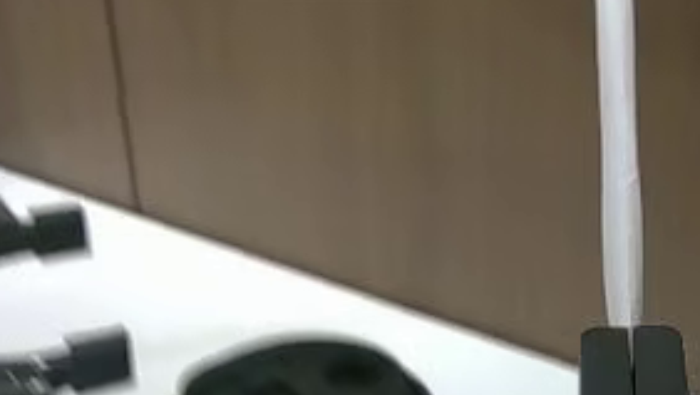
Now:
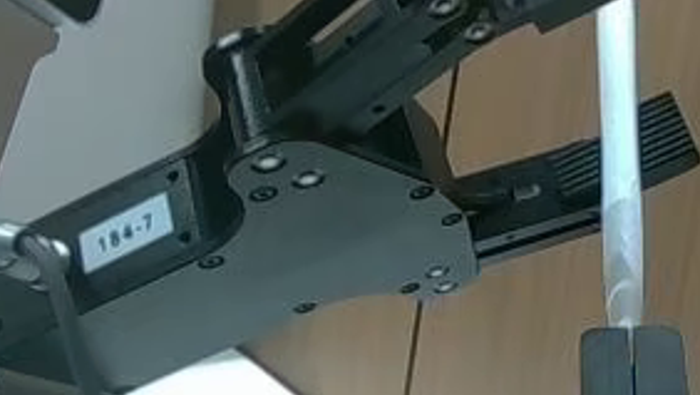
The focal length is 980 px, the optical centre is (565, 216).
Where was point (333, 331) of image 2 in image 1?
[30, 96]
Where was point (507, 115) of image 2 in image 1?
out of view
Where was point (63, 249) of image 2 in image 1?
out of view
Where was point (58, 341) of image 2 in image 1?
out of view
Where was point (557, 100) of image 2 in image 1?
out of view
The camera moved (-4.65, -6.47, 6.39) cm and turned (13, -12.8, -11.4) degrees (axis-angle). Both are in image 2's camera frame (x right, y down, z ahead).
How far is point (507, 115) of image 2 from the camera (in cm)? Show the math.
Same point in image 1: out of view, so can't triangulate
Depth by eye ≈ 58.7 cm
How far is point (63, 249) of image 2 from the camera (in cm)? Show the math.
Same point in image 1: out of view, so can't triangulate
Depth by eye ≈ 20.8 cm
